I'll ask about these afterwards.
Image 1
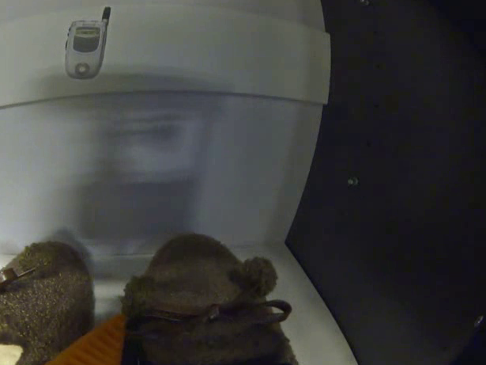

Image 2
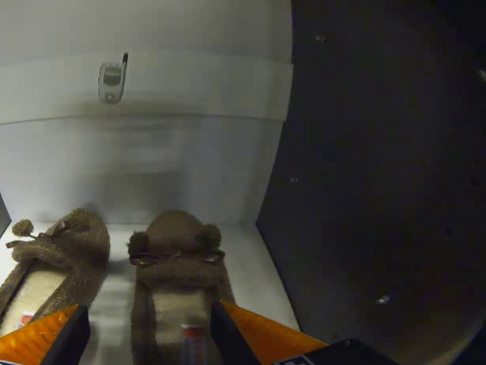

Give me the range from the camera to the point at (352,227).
18.2 cm

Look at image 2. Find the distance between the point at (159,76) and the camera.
22.1 cm

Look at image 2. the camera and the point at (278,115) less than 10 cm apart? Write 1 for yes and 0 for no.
0

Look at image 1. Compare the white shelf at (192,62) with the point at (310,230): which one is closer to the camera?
the white shelf at (192,62)

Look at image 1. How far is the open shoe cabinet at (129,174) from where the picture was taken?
17.4 cm

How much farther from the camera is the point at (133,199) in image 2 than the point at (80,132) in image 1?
13.8 cm

